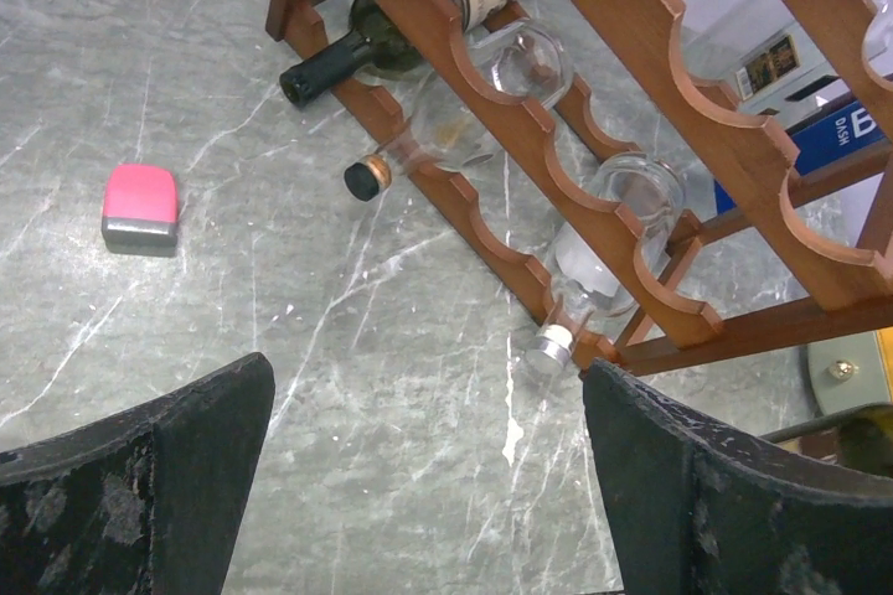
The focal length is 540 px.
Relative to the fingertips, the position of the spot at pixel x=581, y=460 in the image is lower.
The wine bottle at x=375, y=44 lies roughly 14.7 inches from the fingertips.
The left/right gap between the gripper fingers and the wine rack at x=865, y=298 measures 9.3 inches to the right.
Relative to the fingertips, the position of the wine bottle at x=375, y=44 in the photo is higher.
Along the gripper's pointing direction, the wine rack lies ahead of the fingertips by 4.3 inches.
